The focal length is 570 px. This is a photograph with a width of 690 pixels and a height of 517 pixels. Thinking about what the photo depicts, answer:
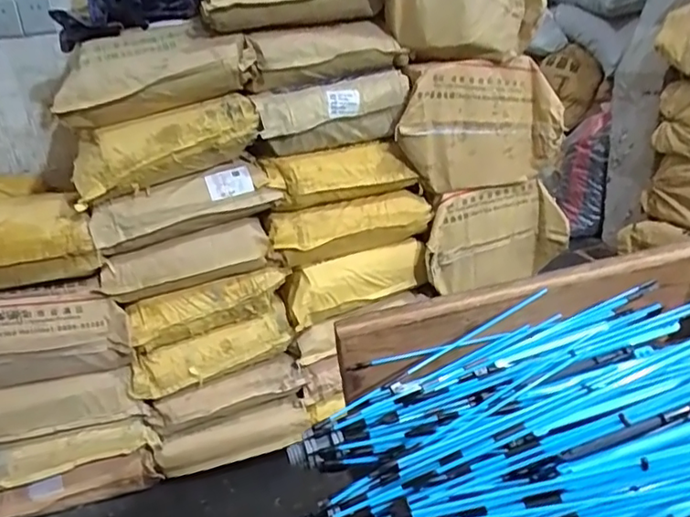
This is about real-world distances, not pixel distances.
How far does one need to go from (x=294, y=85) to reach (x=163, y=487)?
1057mm

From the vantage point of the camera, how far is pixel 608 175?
2.368 meters

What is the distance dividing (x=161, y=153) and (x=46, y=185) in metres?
0.488

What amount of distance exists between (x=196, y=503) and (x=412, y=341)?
1.136m

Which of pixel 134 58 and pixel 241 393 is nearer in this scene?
pixel 134 58

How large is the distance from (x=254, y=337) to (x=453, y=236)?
57.8 centimetres

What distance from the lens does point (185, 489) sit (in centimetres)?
142.7

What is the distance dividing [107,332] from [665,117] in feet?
6.491

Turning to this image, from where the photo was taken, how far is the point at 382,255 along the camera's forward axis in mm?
1500

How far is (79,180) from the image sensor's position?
1.208m

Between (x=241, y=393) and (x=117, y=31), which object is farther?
(x=241, y=393)

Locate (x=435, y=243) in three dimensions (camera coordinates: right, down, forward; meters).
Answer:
(0.236, -0.039, 1.479)

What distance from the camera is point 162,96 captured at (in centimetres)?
123.9

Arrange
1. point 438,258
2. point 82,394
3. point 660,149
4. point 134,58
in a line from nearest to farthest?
point 134,58, point 82,394, point 438,258, point 660,149

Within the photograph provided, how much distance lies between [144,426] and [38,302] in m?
0.393

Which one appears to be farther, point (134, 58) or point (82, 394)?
point (82, 394)

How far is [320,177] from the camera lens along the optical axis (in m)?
1.384

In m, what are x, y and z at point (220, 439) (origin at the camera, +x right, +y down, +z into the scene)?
(-0.318, 0.464, 1.451)

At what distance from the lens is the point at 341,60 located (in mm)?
1354

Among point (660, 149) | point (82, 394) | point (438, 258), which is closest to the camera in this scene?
point (82, 394)

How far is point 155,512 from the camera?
4.539 ft

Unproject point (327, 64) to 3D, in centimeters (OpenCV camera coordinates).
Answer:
(-4.2, -47.4, 138.5)

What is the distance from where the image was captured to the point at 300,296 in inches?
55.47
